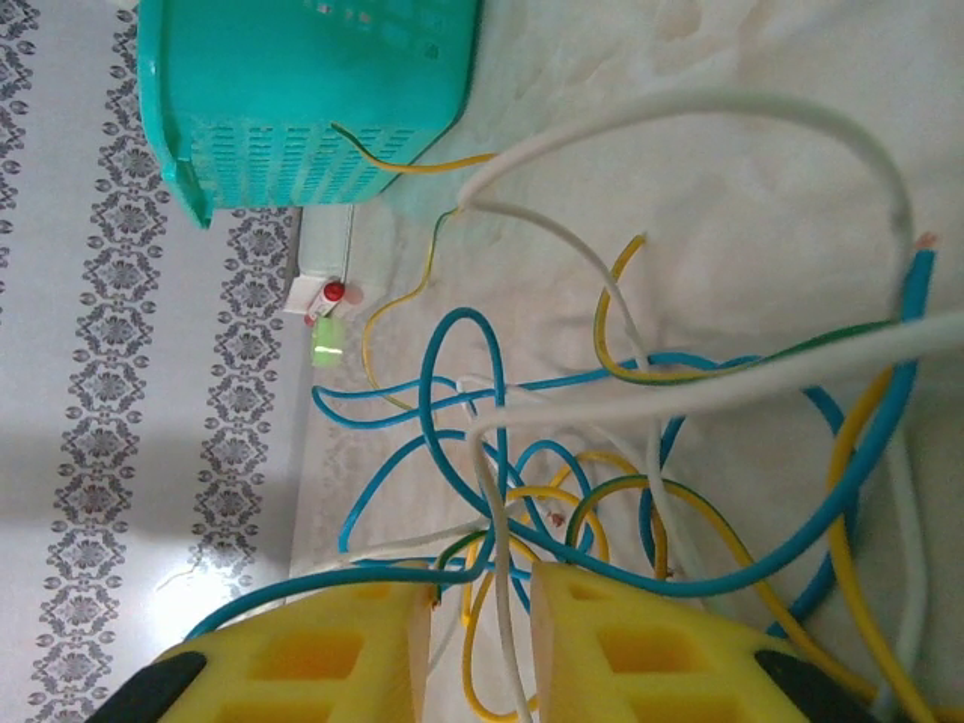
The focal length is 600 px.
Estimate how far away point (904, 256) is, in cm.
6.8
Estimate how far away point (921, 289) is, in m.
0.064
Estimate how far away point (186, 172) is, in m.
0.230
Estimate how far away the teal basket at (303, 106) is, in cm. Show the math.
Physical size ~ 11.2 cm
Edge pixels: (140, 113), (461, 113)
Apparent size = 461 - 140 = 321 px
Depth = focal length * physical size / apparent size = 600 * 11.2 / 321 = 20.9 cm
